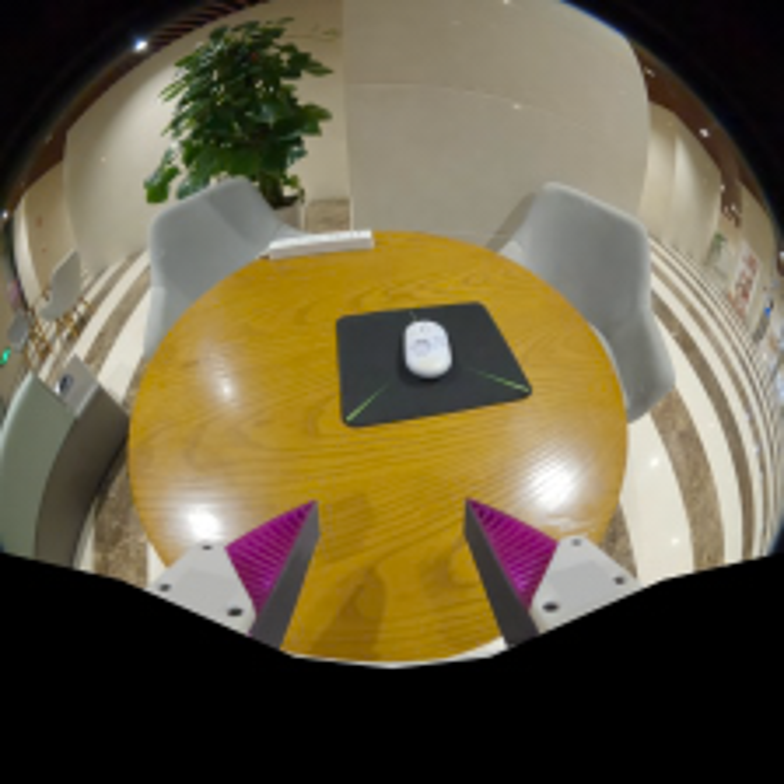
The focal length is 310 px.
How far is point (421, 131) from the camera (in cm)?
73.0
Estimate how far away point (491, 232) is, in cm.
108.4
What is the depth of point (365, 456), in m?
0.329
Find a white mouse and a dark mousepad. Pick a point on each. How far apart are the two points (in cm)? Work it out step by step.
White mouse: at (425, 344), depth ≈ 39.3 cm
Dark mousepad: at (376, 386), depth ≈ 38.5 cm
Difference across the image ≈ 8.3 cm
Depth difference = 39.3 − 38.5 = 0.8 cm
Total distance = √(difference across the image² + depth difference²) = √(8.3² + 0.8²) = 8.3 cm
